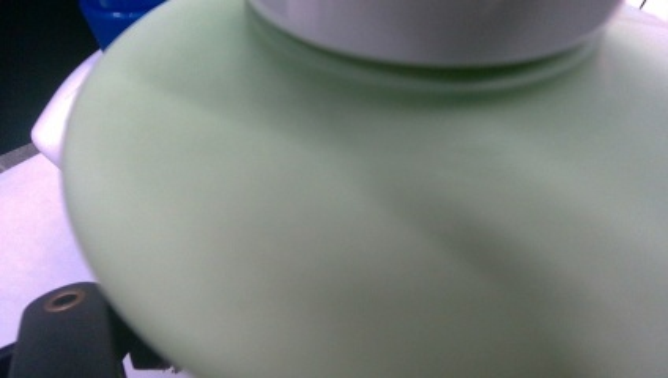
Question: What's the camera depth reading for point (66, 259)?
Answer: It's about 29.5 cm away.

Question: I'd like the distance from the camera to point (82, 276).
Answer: It's about 28.6 cm away.

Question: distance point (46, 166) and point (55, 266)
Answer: I'd say 13.3 cm.

